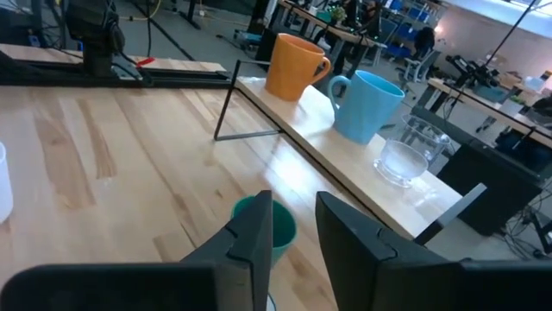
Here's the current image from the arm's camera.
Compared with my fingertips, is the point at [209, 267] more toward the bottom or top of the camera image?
The point at [209, 267] is nearer the bottom of the camera image than the fingertips.
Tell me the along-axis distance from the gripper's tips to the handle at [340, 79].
That'd be 14.6 inches.
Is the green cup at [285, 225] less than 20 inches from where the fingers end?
Yes.
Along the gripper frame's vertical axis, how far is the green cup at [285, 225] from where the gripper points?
Move the gripper 5.9 inches down.
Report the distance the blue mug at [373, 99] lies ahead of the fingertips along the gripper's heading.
13.3 inches along the approach axis.
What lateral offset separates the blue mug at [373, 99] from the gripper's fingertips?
5.5 inches right, approximately.
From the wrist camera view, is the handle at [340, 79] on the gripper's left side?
No.
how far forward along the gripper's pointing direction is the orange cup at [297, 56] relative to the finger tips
15.7 inches ahead.
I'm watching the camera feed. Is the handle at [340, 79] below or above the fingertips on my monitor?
In the photo, the handle at [340, 79] is above the fingertips.
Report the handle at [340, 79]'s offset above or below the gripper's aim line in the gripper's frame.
Approximately 0.3 inches up.
